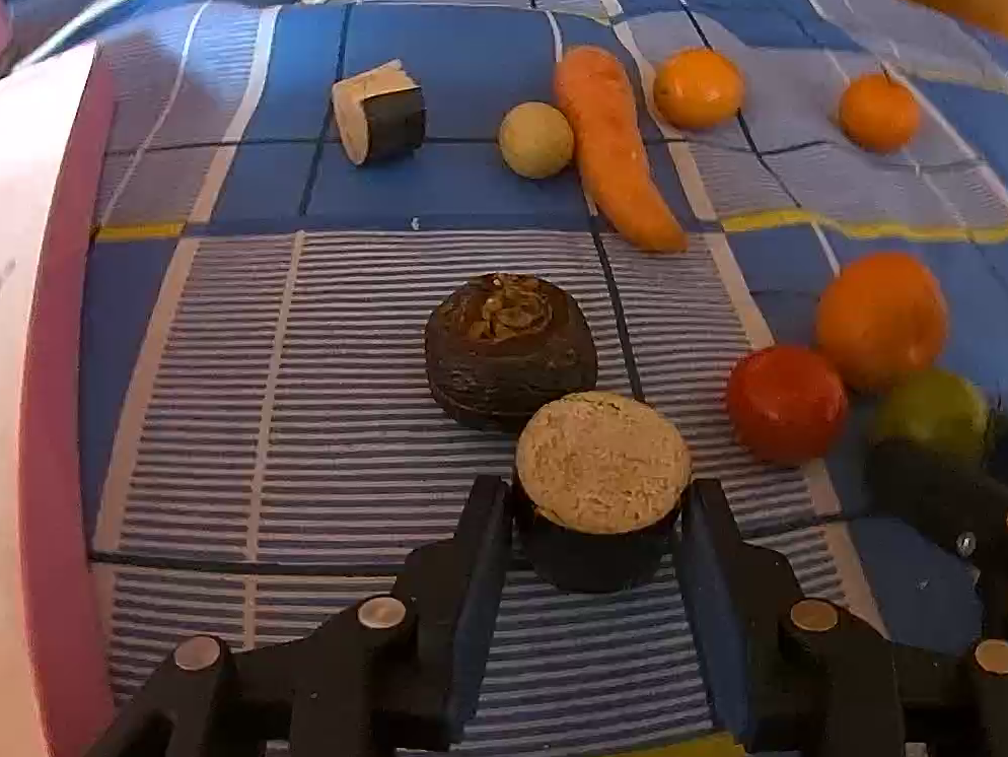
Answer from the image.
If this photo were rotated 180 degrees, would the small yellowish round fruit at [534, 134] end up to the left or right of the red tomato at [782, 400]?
Right
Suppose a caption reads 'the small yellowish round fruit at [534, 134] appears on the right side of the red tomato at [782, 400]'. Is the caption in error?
Yes
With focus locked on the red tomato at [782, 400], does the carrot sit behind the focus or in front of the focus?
Behind the focus
